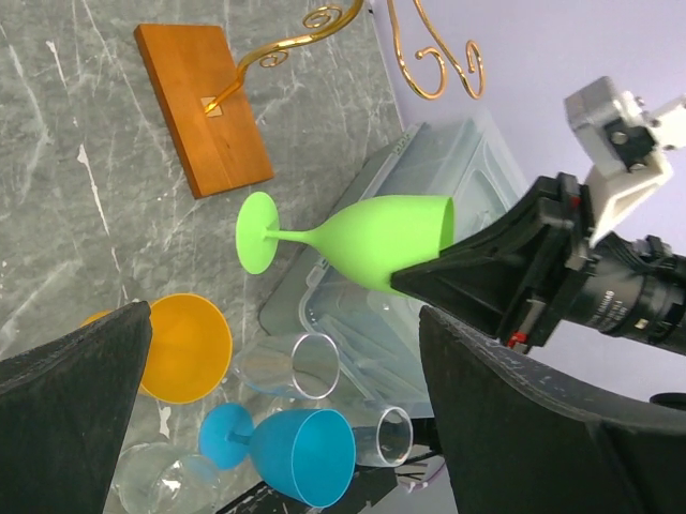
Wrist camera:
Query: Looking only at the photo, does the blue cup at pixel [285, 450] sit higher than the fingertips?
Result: no
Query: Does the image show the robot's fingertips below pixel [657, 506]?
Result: no
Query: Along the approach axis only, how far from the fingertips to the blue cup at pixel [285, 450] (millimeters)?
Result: 46 mm
